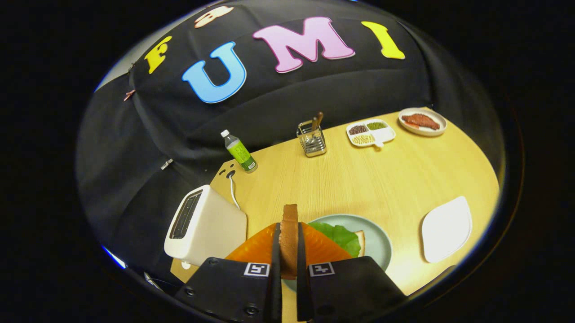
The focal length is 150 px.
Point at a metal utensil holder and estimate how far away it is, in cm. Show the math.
Position in the image: (311, 138)
Endpoints: (300, 142), (323, 134)
Span in the image = √((323 - 300)² + (142 - 134)²) = 24 px
True span ≈ 8.0 cm
Distance from the camera = focal length × true span / span in the image = 150 × 8.0 / 24 = 50.0 cm
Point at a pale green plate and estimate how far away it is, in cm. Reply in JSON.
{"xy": [377, 242], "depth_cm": 19.0}
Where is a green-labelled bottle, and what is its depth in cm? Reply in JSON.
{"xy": [240, 152], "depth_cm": 52.3}
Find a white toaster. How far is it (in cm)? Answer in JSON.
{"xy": [204, 226], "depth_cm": 20.2}
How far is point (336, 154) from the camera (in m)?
0.444
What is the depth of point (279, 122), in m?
0.632
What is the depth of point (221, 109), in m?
0.590
